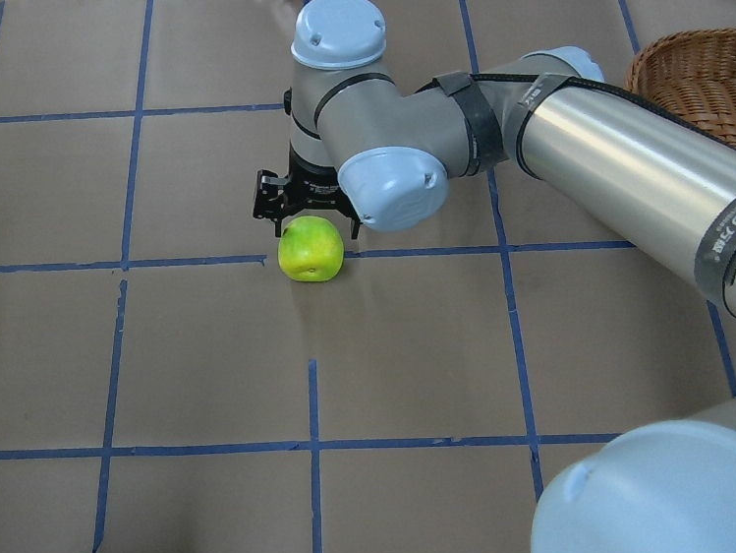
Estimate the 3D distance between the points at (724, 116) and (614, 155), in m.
0.625
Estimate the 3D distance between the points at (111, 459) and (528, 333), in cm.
51.5
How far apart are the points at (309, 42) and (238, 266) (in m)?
0.389
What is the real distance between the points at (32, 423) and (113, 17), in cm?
63.4
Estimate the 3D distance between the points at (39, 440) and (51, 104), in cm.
48.9
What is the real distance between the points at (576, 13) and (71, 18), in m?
0.777
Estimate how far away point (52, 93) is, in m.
1.022
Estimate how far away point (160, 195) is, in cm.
93.8
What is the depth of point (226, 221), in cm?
91.1
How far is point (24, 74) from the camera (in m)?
1.038
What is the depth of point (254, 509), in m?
0.760
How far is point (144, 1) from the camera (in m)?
1.088
